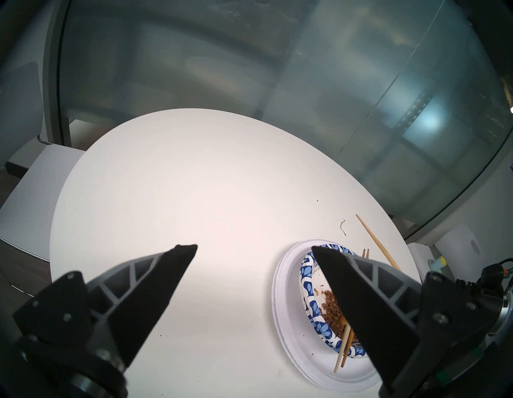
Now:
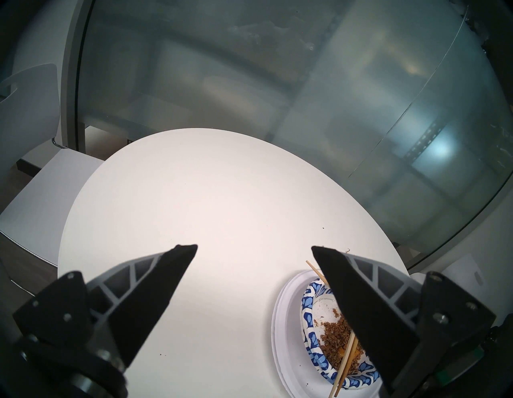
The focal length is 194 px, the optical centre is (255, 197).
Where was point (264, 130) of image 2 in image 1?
[252, 107]
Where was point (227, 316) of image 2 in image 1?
[227, 291]
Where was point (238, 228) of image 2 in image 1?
[232, 205]
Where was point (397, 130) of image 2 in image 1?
[386, 101]
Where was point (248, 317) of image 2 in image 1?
[248, 290]
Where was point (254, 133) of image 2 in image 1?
[241, 112]
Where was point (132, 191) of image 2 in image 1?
[121, 176]
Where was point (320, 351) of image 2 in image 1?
[322, 320]
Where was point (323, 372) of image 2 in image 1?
[327, 340]
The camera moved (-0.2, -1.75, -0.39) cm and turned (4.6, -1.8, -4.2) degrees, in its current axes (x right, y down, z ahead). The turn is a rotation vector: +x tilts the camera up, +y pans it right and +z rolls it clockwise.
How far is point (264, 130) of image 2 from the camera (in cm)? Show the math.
In image 1: (252, 107)
Lens distortion: small
With the camera's turn undone = (252, 107) rotated by (-4.6, 1.8, 4.2) degrees = (264, 125)
Shift in y = 125 − 130 = -5 px, too small to triangulate
Estimated depth ≈ 88.0 cm
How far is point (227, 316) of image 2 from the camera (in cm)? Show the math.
In image 1: (227, 291)
Lens distortion: too large to triangulate
Estimated depth ≈ 26.7 cm
